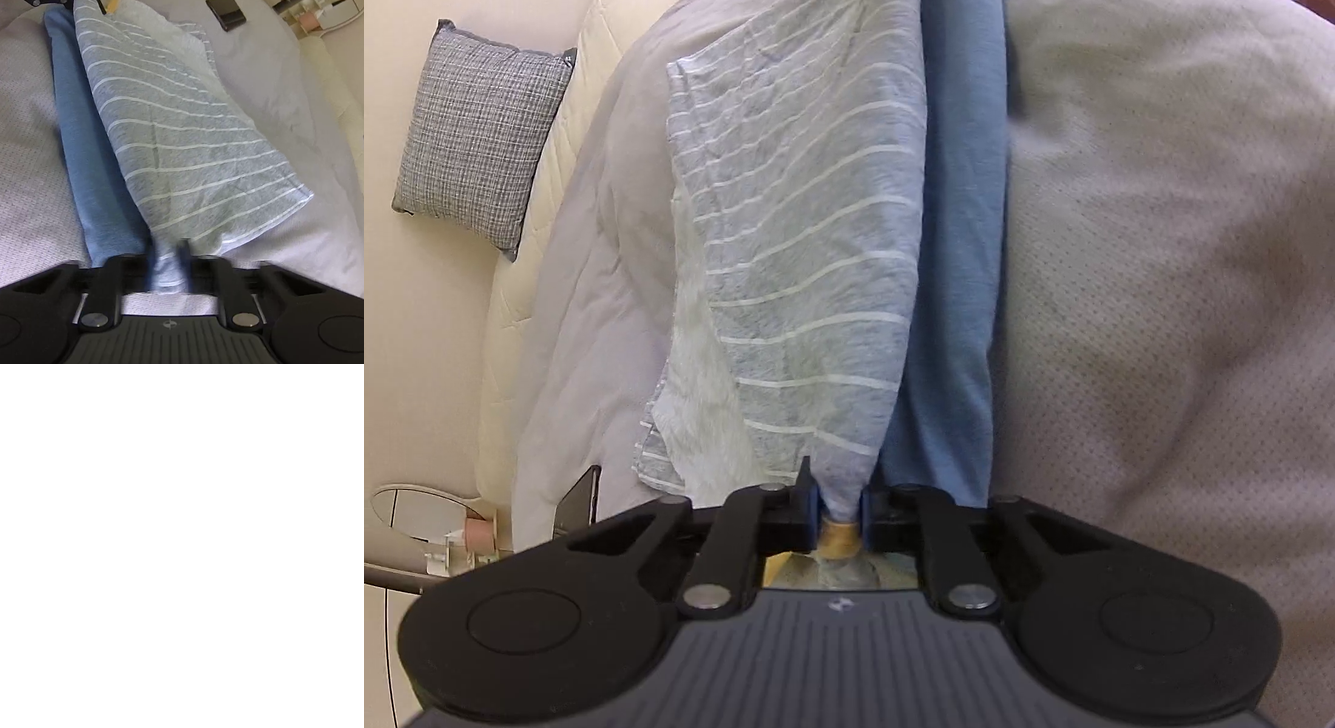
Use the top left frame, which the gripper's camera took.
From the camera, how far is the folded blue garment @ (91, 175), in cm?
Around 15.8 centimeters.
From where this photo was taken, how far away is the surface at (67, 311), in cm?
Around 6.1 centimeters.
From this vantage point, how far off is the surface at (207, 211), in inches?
Around 6.9 inches.
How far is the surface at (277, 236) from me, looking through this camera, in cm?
Around 27.3 centimeters.
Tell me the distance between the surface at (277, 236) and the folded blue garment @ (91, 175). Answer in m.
Around 0.215 meters.
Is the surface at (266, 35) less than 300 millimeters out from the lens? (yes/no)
No.
